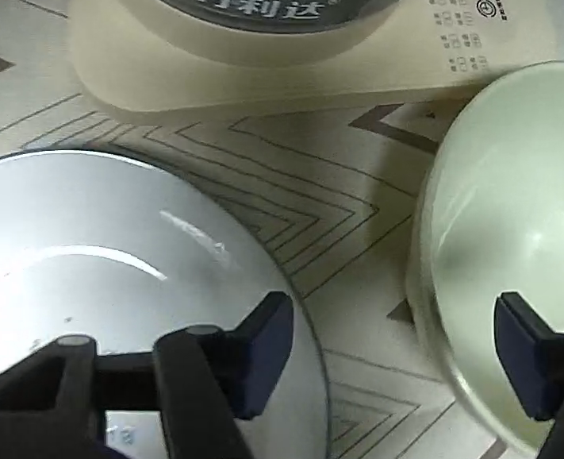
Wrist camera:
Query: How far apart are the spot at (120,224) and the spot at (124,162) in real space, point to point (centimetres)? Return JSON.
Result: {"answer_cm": 2.4}
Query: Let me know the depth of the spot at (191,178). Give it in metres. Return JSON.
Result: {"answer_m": 0.233}
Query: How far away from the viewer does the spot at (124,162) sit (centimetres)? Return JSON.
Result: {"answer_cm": 20.1}
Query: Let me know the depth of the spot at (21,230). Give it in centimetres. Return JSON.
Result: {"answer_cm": 20.6}
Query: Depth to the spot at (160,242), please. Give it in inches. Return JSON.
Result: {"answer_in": 8.4}
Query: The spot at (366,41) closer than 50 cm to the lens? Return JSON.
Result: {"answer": true}
